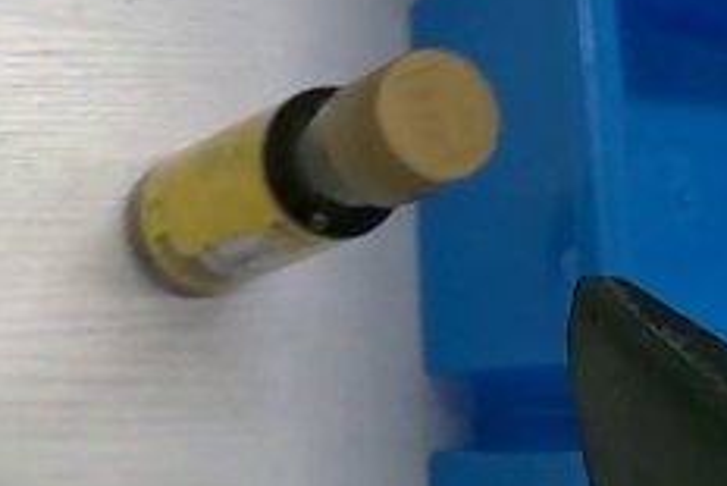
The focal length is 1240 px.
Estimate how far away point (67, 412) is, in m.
0.356
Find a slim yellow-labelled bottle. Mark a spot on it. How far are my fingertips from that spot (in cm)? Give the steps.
Where the fingertips would meet: at (220, 300), depth ≈ 14.9 cm
Slim yellow-labelled bottle: at (299, 180), depth ≈ 27.6 cm
Forward = object depth - fingertip depth = 27.6 - 14.9 = 12.7 cm
Right of the fingertips ≈ 1.3 cm
Down from the fingertips ≈ -1.3 cm
Total distance = √(forward² + right² + down²) = √(12.7² + 1.3² + (-1.3)²) = 12.8 cm
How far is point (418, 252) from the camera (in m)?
0.410
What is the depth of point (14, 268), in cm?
35.8
